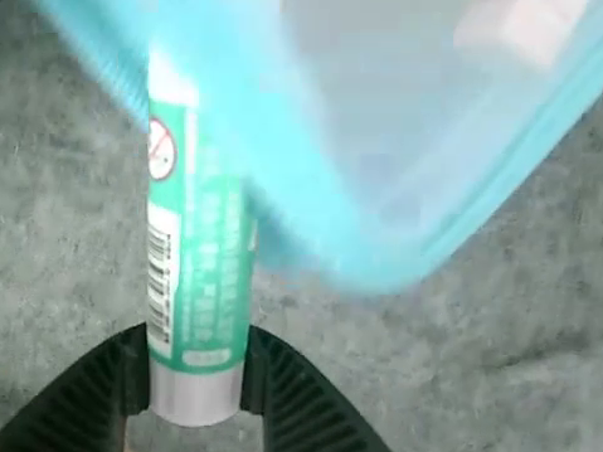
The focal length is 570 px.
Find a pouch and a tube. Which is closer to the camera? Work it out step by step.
Pouch: at (382, 116), depth ≈ 17.9 cm
Tube: at (194, 268), depth ≈ 10.6 cm
Comparison: 10.6 < 17.9
Answer: tube
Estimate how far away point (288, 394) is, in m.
0.109
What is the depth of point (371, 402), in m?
0.232
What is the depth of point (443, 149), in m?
0.184
